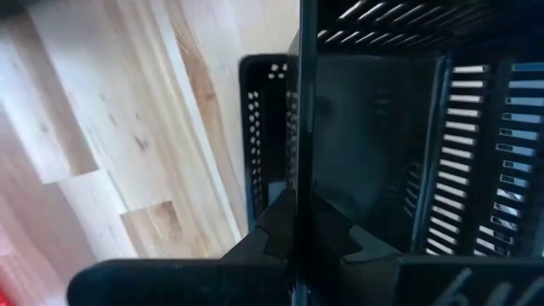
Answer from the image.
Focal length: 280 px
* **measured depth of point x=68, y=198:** 22 centimeters
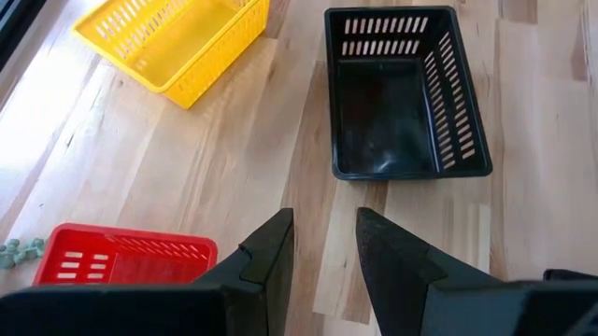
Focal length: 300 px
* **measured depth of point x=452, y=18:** 26 centimeters
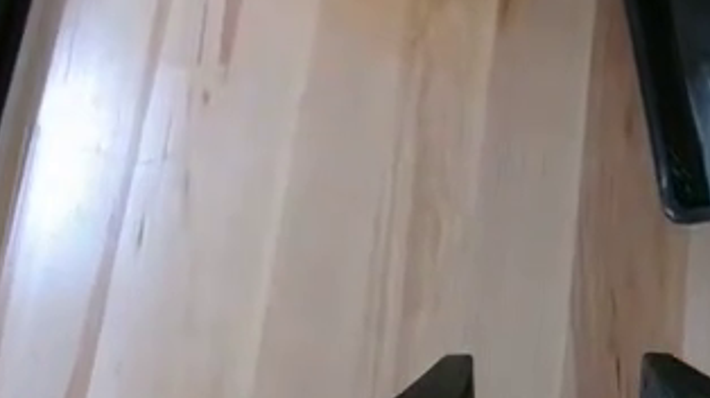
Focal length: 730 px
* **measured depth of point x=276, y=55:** 38 centimeters
